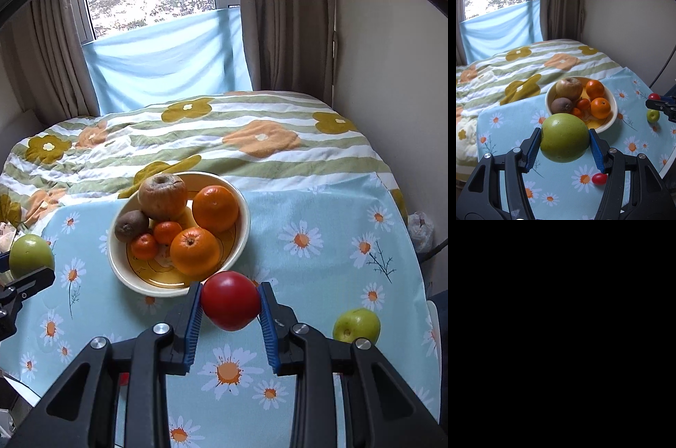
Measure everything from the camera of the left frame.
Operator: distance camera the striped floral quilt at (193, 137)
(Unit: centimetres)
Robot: roughly 80.2 centimetres
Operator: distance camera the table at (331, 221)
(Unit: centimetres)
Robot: roughly 29.0 centimetres
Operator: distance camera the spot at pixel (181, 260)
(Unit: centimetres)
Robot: roughly 23.1 centimetres
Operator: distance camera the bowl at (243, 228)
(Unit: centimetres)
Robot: roughly 26.2 centimetres
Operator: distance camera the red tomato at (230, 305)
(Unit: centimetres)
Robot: roughly 9.6 centimetres
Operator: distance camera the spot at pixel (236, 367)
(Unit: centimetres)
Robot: roughly 19.1 centimetres
